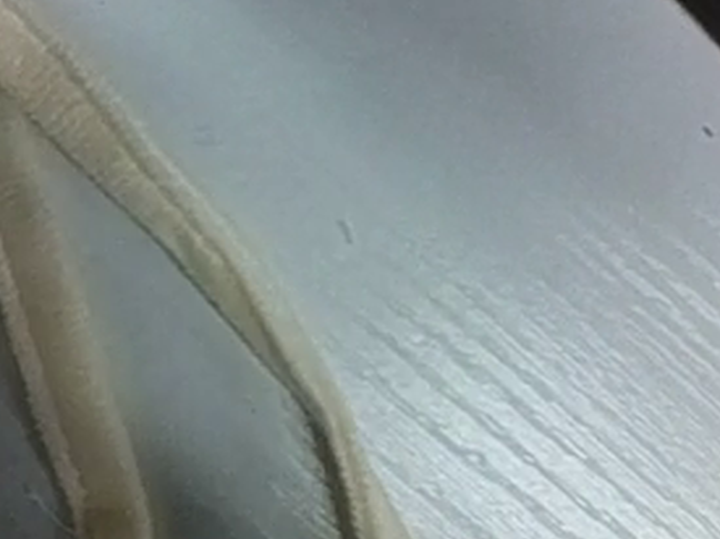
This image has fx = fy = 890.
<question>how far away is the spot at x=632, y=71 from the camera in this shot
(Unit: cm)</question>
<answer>12.3</answer>
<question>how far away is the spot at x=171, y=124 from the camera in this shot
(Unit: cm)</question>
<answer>11.8</answer>
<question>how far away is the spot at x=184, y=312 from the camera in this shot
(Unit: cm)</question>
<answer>11.6</answer>
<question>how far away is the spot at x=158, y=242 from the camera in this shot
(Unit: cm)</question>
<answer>11.7</answer>
